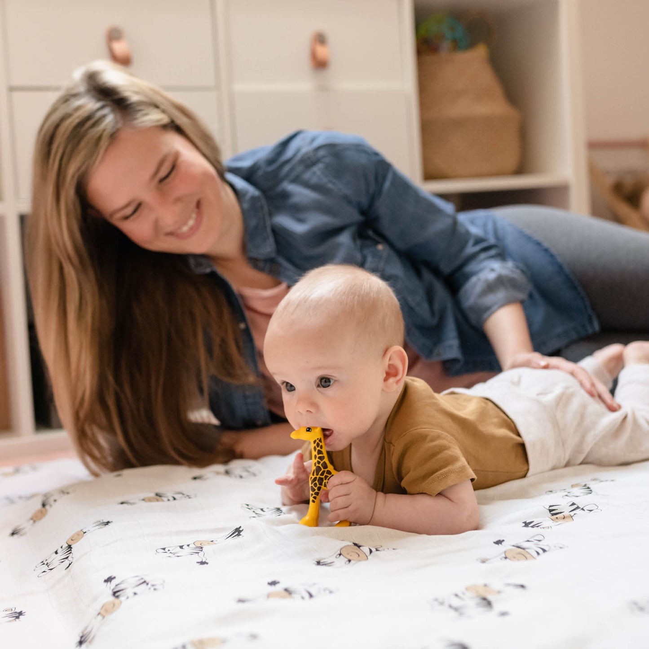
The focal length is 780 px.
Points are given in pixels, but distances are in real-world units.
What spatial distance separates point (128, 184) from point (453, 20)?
1323mm

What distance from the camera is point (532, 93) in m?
2.29

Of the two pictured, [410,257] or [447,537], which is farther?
[410,257]

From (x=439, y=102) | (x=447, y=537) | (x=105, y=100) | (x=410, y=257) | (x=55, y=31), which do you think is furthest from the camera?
(x=439, y=102)

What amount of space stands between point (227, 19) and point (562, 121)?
975 millimetres

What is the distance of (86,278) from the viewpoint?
1305 millimetres

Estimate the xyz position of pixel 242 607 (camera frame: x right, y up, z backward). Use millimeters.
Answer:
(-68, -232, -640)

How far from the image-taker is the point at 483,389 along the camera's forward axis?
1.10 m

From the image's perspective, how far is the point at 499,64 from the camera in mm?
2406

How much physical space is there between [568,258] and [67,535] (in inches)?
39.7

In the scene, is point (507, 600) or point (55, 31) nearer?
point (507, 600)

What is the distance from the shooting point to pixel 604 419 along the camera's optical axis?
104 centimetres

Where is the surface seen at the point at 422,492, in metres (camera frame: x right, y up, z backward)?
(0.11, -0.18, -0.85)

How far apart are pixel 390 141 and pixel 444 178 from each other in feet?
0.69

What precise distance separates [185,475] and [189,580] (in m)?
0.47

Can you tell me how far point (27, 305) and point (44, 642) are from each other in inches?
54.9

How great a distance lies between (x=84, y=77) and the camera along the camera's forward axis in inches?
51.8

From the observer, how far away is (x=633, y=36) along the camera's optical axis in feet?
8.92

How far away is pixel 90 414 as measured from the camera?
1291 mm

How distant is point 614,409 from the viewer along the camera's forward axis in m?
1.08

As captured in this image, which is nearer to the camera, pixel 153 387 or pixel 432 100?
pixel 153 387

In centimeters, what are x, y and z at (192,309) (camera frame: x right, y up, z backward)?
(-23, 3, -136)

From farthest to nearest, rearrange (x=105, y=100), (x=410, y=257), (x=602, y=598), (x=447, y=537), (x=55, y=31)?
1. (x=55, y=31)
2. (x=410, y=257)
3. (x=105, y=100)
4. (x=447, y=537)
5. (x=602, y=598)
